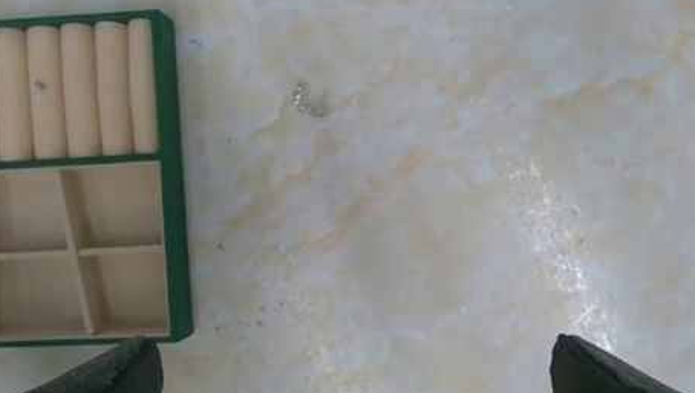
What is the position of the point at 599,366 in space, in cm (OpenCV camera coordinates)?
(4.7, 3.2, 12.0)

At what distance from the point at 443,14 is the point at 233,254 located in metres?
0.155

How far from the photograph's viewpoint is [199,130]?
1.098ft

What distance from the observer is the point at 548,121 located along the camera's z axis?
0.319 m

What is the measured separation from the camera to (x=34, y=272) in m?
0.334

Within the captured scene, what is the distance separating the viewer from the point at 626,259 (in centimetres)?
31.5

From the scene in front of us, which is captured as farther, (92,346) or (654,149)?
(92,346)

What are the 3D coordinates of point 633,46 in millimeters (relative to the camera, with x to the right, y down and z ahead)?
(136, -71, 316)

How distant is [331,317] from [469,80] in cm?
13.4

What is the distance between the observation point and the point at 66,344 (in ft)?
1.038

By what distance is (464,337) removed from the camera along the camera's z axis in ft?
1.054

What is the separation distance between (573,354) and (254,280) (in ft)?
0.716

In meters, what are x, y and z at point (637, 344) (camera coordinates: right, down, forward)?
(0.142, 0.073, 0.313)

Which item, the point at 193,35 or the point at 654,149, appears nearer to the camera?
the point at 654,149

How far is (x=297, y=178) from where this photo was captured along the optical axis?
33.0 cm

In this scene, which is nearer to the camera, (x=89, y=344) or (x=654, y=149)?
(x=654, y=149)

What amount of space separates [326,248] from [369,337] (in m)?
0.049

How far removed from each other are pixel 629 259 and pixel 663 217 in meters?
0.025

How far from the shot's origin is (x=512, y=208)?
0.320 m

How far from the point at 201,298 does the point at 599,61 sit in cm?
22.6

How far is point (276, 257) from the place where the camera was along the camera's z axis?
33.0 cm
